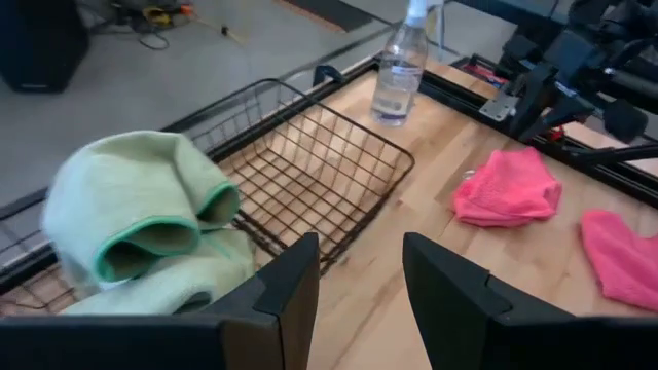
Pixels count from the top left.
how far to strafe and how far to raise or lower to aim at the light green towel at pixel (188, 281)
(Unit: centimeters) 11.8 cm left, 9.5 cm down
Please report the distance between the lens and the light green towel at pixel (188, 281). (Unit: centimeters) 25.0 cm
